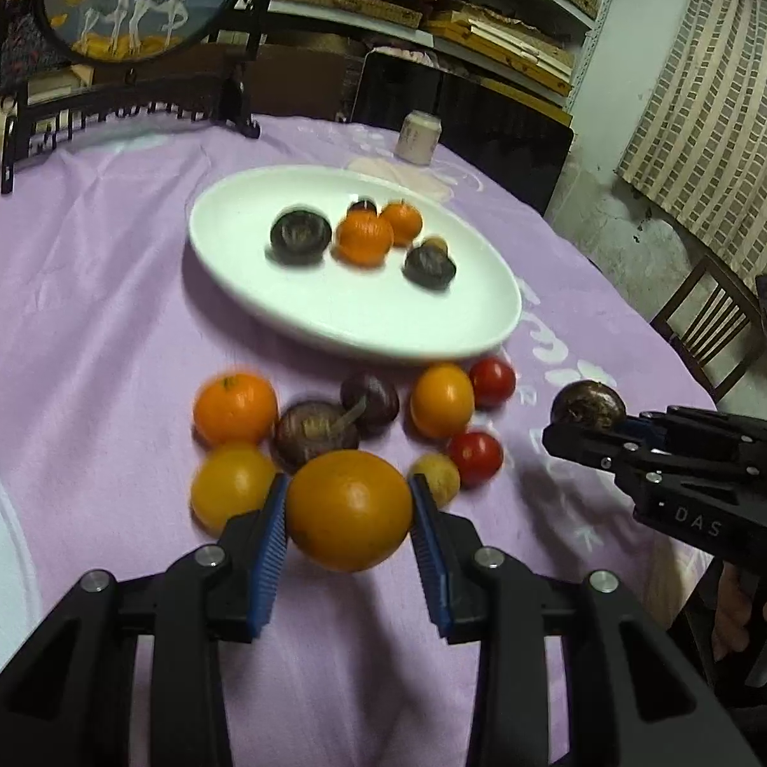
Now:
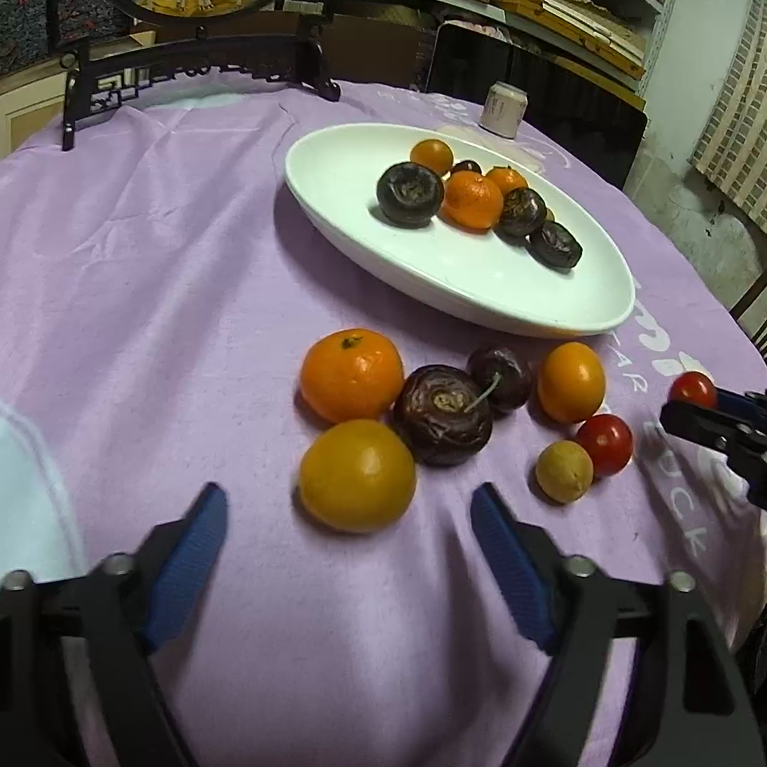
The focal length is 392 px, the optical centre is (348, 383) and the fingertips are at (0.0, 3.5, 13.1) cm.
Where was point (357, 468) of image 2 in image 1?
[232, 487]
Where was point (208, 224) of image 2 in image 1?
[124, 276]
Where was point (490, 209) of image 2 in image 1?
[379, 245]
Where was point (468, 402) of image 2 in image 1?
[331, 427]
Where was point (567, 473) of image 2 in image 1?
[431, 483]
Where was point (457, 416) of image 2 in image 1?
[322, 439]
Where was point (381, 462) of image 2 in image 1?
[249, 481]
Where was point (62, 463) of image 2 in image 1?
[11, 491]
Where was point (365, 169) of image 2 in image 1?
[263, 215]
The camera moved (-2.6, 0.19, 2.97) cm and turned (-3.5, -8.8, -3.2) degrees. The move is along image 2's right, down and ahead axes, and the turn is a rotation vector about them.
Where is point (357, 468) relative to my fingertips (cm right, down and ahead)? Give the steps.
Same point in image 1: (232, 487)
Lens distortion: too large to triangulate
Depth ≈ 11.0 cm
Right of the camera = (x - centre x) × depth / focal length = (357 - 348) × 11.0 / 392 = 0.3 cm
Down from the camera = (y - centre y) × depth / focal length = (468 - 383) × 11.0 / 392 = 2.4 cm
Offset = (right, down, depth) - fingertips = (0.3, 2.4, 11.0) - (0.0, 3.5, 13.1) = (0.3, -1.1, -2.1) cm
If I closed now, would that point be between the fingertips? maybe
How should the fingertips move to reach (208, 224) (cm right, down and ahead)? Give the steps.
Same point in image 1: (124, 276)
Lens distortion: noticeable, but triangulation still works here
Without the rotation = (124, 276) rotated by (3.5, 8.8, 3.2) degrees = (201, 248)
Shift in y = 248 - 224 = 24 px
Pixels from centre = 248 - 383 = -135 px
Depth = (focal length × move down - pixels from centre × move ahead) / shift = (392 × 0.19 - (-135) × 2.97) / 24 = (74.48 - (-400.95)) / 24 = 475.43 / 24 = 19.8 cm
Right of the camera ≈ -7.9 cm
Down from the camera ≈ -9.0 cm
Offset = (right, down, depth) - fingertips = (-7.9, -9.0, 19.8) - (0.0, 3.5, 13.1) = (-7.9, -12.5, 6.7) cm
If I closed now, would that point be between the fingertips? no
